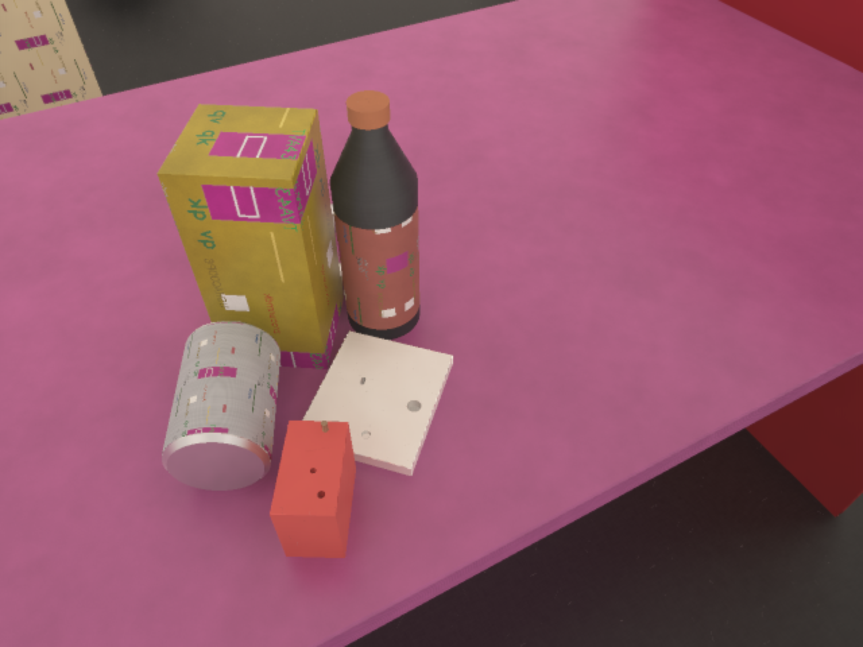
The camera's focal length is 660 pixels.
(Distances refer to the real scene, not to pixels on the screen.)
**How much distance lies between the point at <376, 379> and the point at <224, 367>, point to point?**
approx. 0.13 m

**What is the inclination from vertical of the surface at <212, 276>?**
approx. 0 degrees

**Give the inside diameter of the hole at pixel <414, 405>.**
approx. 0.01 m

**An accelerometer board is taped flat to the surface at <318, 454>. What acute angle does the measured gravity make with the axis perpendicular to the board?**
approx. 0 degrees

